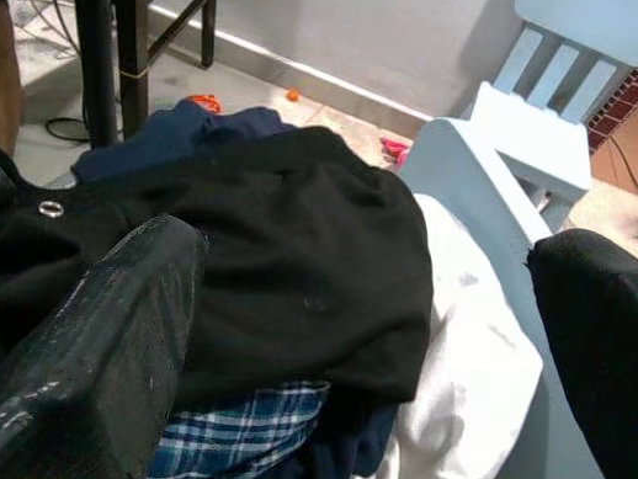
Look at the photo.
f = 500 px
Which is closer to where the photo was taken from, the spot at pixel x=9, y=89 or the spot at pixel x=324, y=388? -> spot at pixel x=324, y=388
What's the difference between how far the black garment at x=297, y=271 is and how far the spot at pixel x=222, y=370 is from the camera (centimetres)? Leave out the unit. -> 3.5
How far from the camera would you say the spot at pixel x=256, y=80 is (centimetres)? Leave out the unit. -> 144.2
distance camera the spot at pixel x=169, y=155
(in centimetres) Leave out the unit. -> 35.2
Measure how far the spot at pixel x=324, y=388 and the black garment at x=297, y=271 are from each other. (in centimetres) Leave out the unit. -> 5.3
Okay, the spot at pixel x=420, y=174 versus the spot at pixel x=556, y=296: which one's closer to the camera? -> spot at pixel x=556, y=296
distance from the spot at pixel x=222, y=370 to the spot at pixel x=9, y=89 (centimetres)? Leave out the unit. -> 70.7
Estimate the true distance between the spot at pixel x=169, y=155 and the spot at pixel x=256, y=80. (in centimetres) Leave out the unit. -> 116.5
